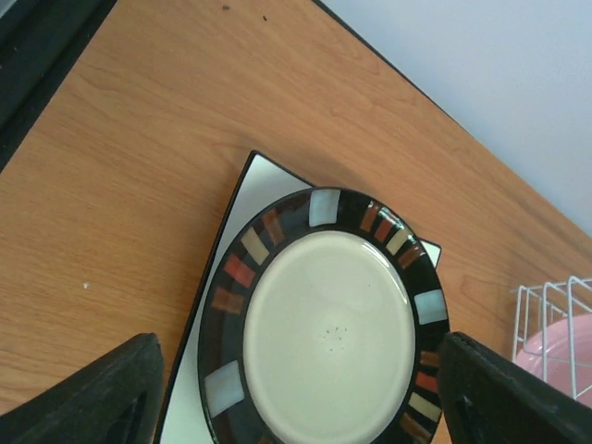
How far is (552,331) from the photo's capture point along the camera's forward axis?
39.0 cm

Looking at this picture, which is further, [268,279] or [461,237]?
[461,237]

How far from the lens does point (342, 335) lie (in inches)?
10.83

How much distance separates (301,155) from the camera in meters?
0.32

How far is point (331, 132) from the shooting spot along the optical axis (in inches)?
13.63

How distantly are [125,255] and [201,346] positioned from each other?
8.2cm

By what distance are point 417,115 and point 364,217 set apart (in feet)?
0.65

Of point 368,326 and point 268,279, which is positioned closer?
point 268,279

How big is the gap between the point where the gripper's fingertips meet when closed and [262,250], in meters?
0.15

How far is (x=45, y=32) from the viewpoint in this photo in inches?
10.34

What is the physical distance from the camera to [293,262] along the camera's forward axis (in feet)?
0.85

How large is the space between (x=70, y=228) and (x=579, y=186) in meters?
0.63

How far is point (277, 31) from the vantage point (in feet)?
1.10

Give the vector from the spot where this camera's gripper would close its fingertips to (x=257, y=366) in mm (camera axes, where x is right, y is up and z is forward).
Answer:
(-24, -58, 138)

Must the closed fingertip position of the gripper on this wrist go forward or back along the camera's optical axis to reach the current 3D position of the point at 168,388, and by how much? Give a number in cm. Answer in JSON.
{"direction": "forward", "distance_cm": 12.2}

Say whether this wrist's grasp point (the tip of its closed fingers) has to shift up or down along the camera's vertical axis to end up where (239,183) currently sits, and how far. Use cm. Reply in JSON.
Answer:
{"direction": "up", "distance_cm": 6.3}

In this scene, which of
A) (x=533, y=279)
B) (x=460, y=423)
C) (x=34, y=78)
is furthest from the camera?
(x=533, y=279)

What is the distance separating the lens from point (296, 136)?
32.4cm

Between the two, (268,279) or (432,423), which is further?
(432,423)

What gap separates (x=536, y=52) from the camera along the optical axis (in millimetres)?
369

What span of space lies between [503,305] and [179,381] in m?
0.40

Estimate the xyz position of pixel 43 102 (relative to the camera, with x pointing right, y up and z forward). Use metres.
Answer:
(-0.160, 0.078, 0.230)

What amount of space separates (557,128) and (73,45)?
52.0 cm

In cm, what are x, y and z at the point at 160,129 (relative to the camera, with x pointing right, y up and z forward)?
(-9.6, 6.8, 26.2)

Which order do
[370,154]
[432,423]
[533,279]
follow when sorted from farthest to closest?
1. [533,279]
2. [370,154]
3. [432,423]

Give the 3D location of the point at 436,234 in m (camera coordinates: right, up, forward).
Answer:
(0.159, -0.013, 0.400)

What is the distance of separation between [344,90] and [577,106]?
27.8cm
